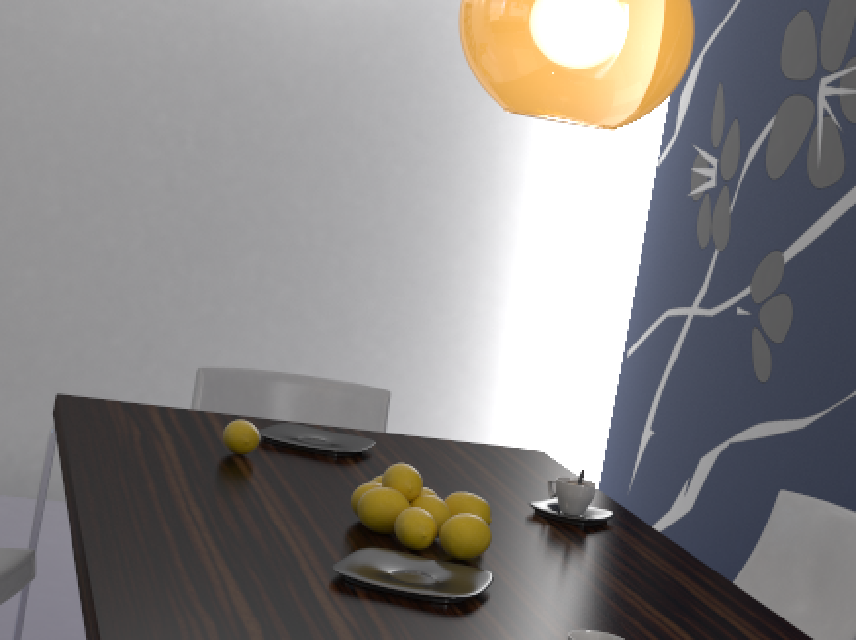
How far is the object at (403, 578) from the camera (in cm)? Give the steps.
Opposite edges: (338, 560), (485, 591)
Actual span ≈ 23.2 cm
Apparent span = sqrt((485 - 338)^2 + (591 - 560)^2) = 150 px
Focal length ≈ 1740 px
Distance = focal length * actual span / apparent span = 1740 * 23.2 / 150 = 269.1 cm
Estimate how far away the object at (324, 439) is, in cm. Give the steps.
Opposite edges: (258, 430), (372, 449)
Actual span ≈ 24.8 cm
Apparent span = sqrt((372 - 258)^2 + (449 - 430)^2) = 116 px
Distance = focal length * actual span / apparent span = 1740 * 24.8 / 116 = 372.0 cm
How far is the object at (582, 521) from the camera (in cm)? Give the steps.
Opposite edges: (530, 502), (613, 515)
Actual span ≈ 16.6 cm
Apparent span = sqrt((613 - 530)^2 + (515 - 502)^2) = 84 px
Distance = focal length * actual span / apparent span = 1740 * 16.6 / 84 = 343.9 cm
